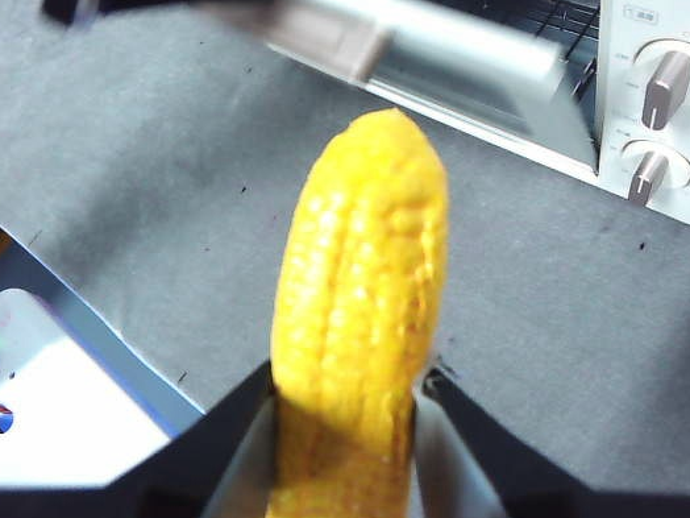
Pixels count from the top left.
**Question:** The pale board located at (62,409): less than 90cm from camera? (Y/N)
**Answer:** Y

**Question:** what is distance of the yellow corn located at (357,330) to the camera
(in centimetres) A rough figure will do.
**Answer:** ~11cm

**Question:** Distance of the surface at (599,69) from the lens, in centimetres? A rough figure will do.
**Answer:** ~27cm

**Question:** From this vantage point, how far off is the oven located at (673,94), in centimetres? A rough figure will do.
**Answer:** ~24cm

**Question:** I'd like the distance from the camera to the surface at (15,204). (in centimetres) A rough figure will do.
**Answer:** ~57cm

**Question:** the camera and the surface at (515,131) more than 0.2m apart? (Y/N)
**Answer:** Y

